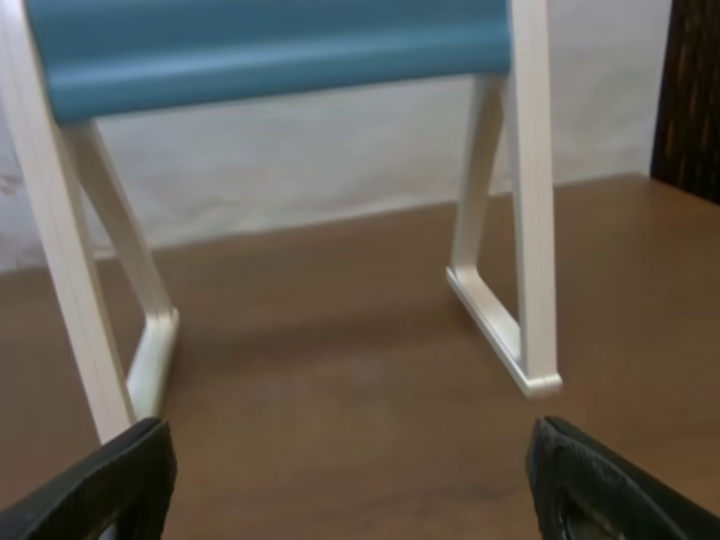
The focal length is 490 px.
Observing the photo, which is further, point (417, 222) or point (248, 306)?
point (417, 222)

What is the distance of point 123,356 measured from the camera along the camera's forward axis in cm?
42.0

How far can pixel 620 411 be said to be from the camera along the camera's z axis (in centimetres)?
32.8

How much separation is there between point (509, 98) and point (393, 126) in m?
0.32

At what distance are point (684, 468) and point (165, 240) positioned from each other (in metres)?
0.55

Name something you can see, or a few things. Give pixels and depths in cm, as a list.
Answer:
- white-framed stand (324, 62): 27.6 cm

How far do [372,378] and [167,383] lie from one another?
16.4 centimetres

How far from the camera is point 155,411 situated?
0.35 metres

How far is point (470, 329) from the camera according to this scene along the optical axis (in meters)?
0.42

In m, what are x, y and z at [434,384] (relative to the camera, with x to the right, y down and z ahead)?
(0.055, 0.085, 0.364)

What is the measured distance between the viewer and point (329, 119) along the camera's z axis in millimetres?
585

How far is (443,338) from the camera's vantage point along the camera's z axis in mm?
411

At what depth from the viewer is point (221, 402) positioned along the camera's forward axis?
364mm

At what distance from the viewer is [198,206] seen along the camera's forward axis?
0.59m

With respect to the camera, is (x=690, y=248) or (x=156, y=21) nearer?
(x=156, y=21)

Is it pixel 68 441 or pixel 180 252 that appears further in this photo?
pixel 180 252

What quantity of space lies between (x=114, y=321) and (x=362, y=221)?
1.016 ft

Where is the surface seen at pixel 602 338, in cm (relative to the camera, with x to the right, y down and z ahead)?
(19.4, 5.5, 39.6)
